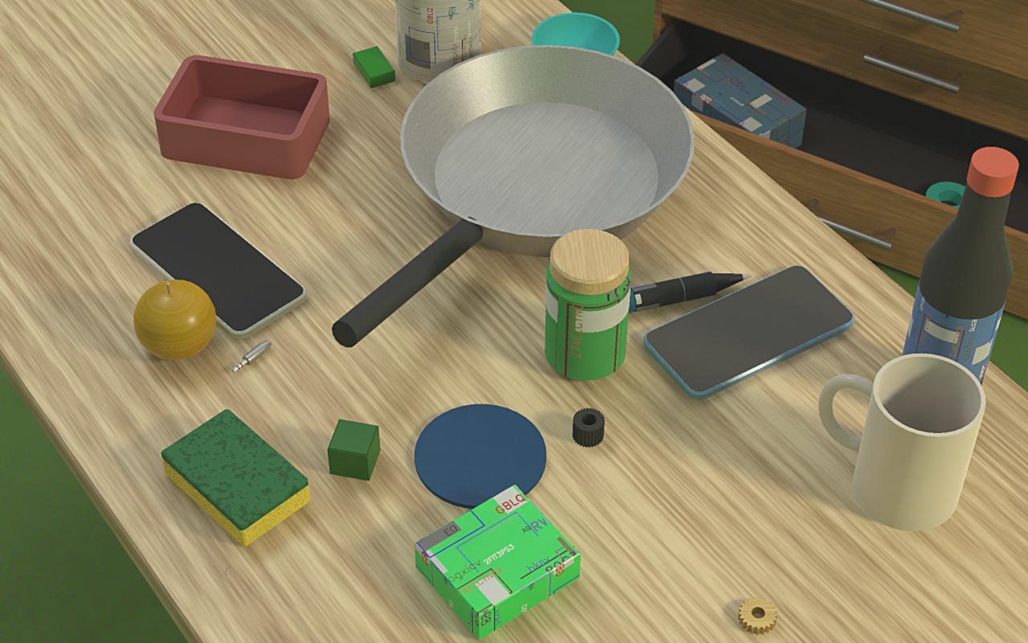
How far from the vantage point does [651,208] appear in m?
1.42

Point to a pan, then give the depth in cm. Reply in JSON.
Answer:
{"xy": [532, 158], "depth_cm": 152.7}

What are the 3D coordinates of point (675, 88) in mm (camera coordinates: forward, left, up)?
(2499, -221, 320)

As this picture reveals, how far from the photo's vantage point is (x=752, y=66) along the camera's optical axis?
100.75 inches

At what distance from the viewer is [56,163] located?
152.6cm

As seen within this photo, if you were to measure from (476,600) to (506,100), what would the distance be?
53.7cm

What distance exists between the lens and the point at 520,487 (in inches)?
50.51

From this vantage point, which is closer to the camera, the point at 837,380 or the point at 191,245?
the point at 837,380

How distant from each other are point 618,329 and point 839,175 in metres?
1.03

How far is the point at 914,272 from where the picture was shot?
7.601 ft

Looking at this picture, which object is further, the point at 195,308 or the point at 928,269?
the point at 195,308

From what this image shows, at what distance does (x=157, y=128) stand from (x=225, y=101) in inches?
3.45

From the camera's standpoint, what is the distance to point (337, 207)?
4.888ft

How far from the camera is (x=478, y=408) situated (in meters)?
1.33

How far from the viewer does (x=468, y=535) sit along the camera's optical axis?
4.011 ft

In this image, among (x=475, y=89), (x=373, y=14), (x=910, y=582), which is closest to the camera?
(x=910, y=582)

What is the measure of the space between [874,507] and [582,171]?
1.335ft

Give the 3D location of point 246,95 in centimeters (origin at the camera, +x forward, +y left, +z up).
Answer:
(157.2, 23.1, 19.5)
